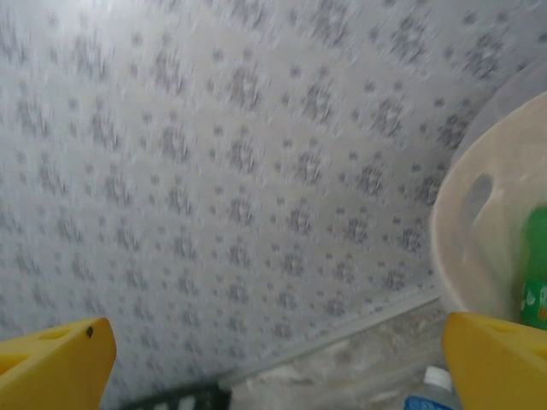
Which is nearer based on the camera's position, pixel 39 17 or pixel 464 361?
pixel 464 361

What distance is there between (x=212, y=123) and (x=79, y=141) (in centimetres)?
17.3

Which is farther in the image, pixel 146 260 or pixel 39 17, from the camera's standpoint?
pixel 146 260

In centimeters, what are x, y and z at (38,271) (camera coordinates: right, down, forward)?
(-39.3, 11.0, 55.0)

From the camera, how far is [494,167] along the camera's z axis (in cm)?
28.1

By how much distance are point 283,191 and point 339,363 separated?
1.020 feet

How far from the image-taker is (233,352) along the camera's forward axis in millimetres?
673

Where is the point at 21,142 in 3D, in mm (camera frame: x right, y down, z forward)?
(-323, -81, 422)

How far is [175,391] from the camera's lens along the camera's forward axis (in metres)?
0.702

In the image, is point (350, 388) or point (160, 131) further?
point (350, 388)

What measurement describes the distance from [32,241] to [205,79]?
38.2 centimetres

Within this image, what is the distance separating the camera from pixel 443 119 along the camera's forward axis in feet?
1.317

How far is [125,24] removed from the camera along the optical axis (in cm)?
34.7

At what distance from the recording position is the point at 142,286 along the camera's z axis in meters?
0.568

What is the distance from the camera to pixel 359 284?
56.1 centimetres

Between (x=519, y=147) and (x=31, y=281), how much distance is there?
0.707 metres

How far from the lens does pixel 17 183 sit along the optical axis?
1.496 ft
